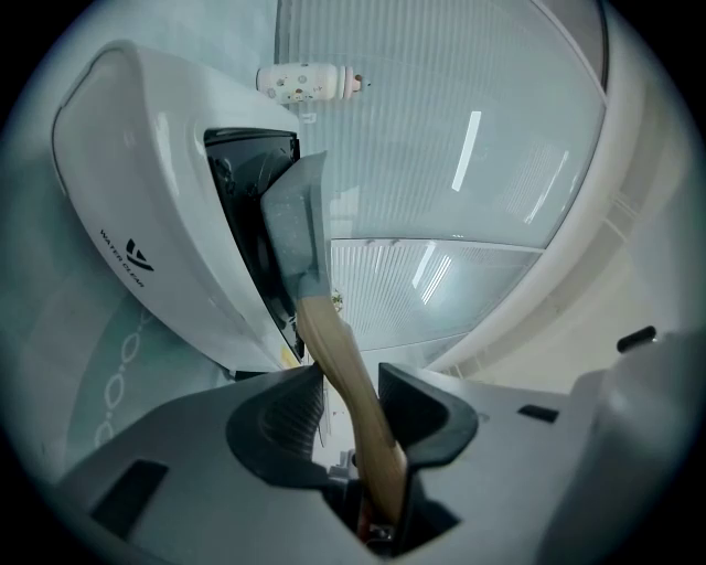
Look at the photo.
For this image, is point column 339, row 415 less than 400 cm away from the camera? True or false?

True.

